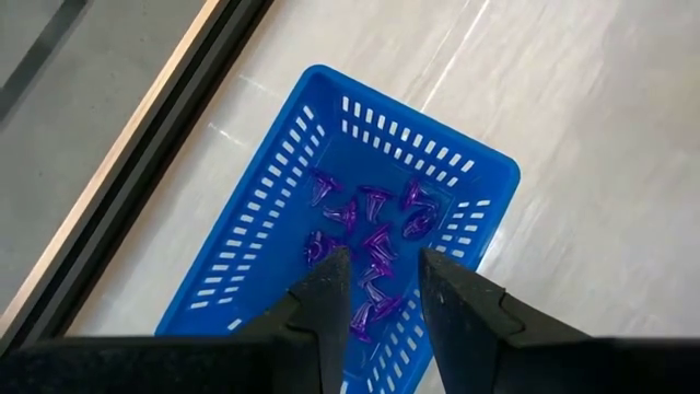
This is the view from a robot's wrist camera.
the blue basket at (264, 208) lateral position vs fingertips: left: 0.058 m
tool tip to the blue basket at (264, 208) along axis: 0.081 m
